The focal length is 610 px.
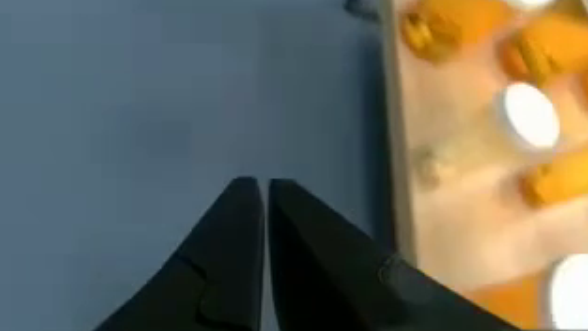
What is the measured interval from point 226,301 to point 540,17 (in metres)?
0.303

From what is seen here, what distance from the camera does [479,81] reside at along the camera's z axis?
33.1 cm

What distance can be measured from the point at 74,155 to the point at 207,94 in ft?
0.242

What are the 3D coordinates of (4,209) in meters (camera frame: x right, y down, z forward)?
(-0.118, 0.018, 0.239)

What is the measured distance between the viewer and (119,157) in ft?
0.885

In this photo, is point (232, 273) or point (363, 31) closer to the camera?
point (232, 273)

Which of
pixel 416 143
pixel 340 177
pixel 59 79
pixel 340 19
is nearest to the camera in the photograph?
pixel 59 79

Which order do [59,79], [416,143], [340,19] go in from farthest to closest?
[340,19], [416,143], [59,79]

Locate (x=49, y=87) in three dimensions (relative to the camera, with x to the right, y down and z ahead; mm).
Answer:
(-110, -35, 264)

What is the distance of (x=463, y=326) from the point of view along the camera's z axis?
6.4 centimetres

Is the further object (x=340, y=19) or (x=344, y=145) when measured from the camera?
(x=340, y=19)

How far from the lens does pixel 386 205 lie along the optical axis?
1.085 ft

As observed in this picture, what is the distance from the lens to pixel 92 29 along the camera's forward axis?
0.927 feet

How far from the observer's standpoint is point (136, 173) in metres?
0.271

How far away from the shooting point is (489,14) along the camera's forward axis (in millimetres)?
284

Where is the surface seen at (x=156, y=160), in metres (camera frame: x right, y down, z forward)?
(-0.063, -0.002, 0.278)

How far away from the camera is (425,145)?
0.297 meters

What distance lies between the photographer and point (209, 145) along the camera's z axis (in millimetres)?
293

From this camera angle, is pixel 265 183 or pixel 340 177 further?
pixel 340 177

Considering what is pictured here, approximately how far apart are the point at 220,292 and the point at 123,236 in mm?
204

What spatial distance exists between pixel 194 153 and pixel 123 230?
5.1cm

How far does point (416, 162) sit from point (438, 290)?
0.223 metres
